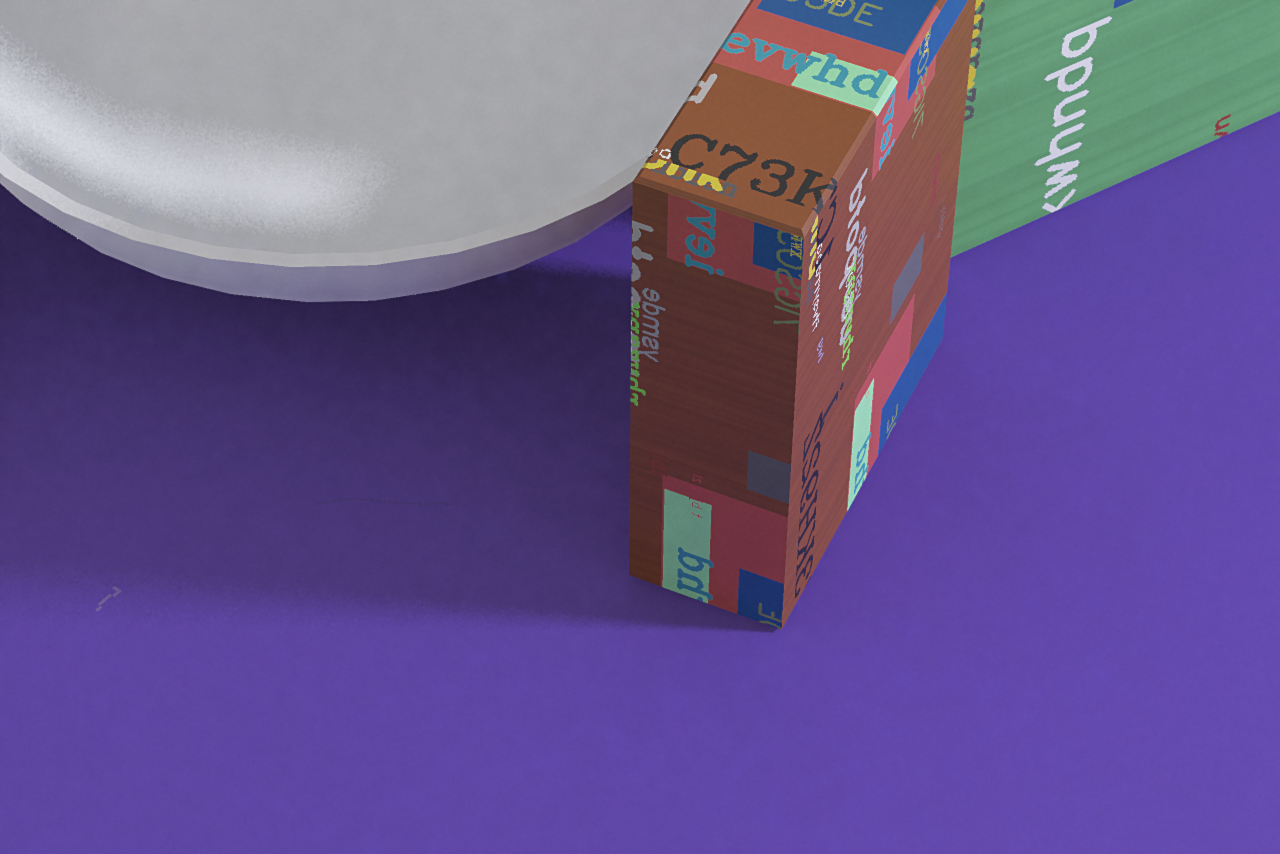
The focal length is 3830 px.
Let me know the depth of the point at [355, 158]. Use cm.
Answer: 70.7 cm
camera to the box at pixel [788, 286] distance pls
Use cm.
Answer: 57.8 cm
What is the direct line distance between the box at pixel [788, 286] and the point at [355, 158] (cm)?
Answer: 15.2 cm
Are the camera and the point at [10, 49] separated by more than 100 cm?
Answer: No
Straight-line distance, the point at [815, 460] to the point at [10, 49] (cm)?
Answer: 18.4 cm
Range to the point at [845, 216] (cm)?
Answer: 58.8 cm
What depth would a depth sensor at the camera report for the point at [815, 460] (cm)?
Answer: 62.2 cm
